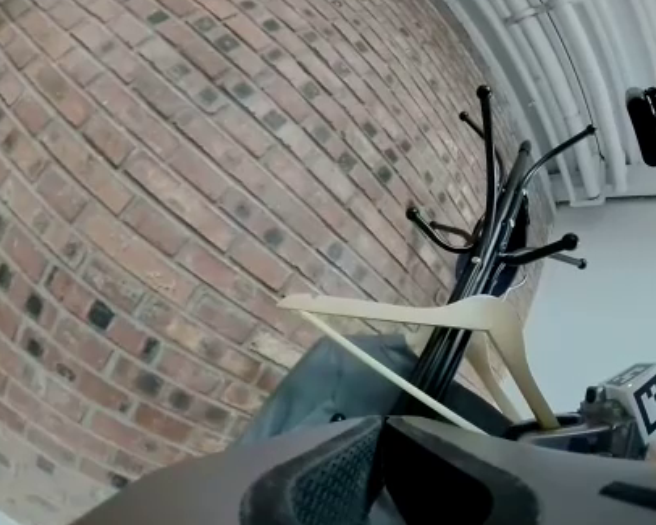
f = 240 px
[request] If you measured from the camera, would the rack near 487,233 or the surface at 572,335 be closer?
[reply] the rack near 487,233
[request] If you measured from the camera, would the surface at 567,333 or the surface at 417,378 be closer?
[reply] the surface at 417,378
[request] If you measured from the camera, would the surface at 299,220 or the surface at 590,448 be closer?
[reply] the surface at 590,448
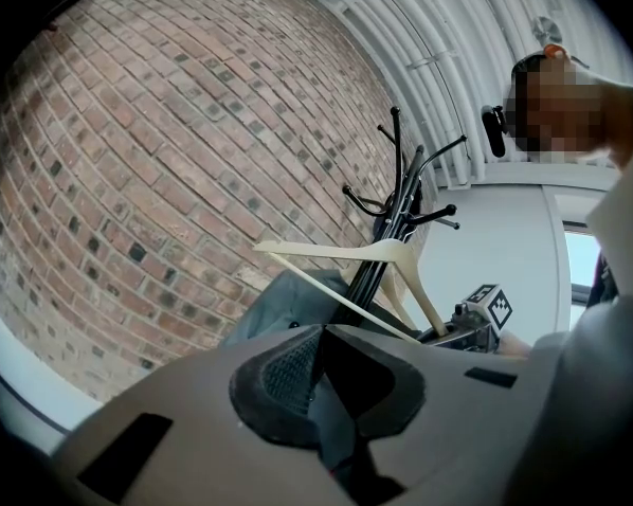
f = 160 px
[request] If you measured from the camera, would the surface at 344,197 or the rack near 394,204 be closer?
[reply] the rack near 394,204
[request] If you measured from the camera, would the surface at 315,170 or the surface at 251,194 be closer?
[reply] the surface at 251,194
[request] If you measured from the camera, would the surface at 394,170 or the surface at 381,265 be closer?
[reply] the surface at 381,265
